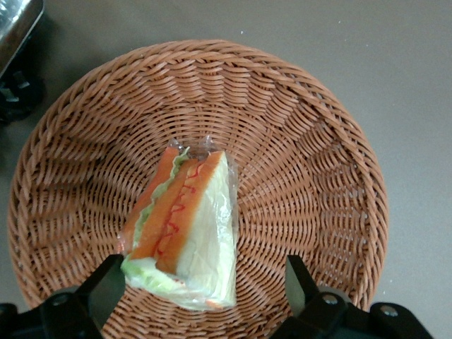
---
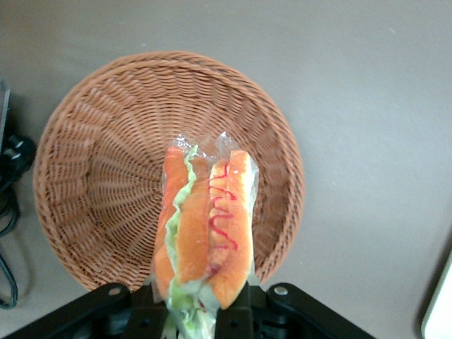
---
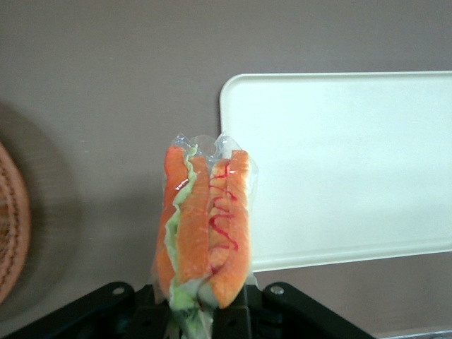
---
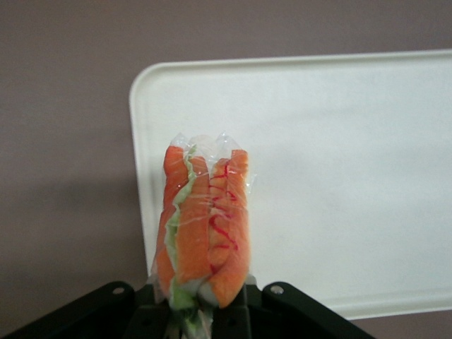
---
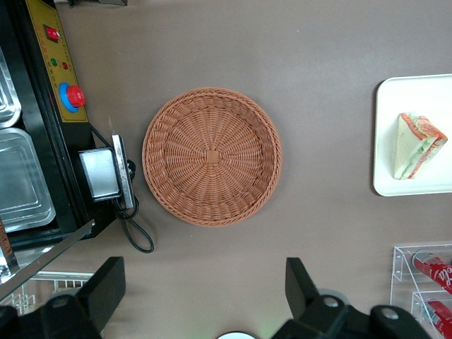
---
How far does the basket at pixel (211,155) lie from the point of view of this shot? 61.0 cm
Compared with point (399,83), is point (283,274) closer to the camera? No
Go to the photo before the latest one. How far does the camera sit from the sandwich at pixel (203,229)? 11.3 cm
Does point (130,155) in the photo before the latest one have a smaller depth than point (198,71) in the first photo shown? No
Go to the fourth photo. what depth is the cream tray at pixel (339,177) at 27.6 cm
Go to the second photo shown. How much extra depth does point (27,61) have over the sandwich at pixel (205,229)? 21.4 cm
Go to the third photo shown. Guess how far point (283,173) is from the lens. 37.8 cm
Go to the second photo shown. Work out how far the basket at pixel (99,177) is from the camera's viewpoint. 33.3 cm
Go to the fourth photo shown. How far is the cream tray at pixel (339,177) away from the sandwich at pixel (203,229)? 20.5 cm
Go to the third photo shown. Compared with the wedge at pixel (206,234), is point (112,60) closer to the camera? No
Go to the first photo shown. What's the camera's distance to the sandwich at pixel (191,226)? 15.2 cm
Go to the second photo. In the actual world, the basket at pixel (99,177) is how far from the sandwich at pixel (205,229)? 26.4 cm
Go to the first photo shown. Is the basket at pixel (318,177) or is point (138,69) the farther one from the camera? The basket at pixel (318,177)
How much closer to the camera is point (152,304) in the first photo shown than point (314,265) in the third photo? 13.5 cm
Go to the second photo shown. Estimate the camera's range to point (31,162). 34.0 cm
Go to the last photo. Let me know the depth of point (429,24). 57.2 cm
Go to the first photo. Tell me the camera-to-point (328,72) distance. 25.2 cm
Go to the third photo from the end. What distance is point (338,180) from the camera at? 39.0 cm
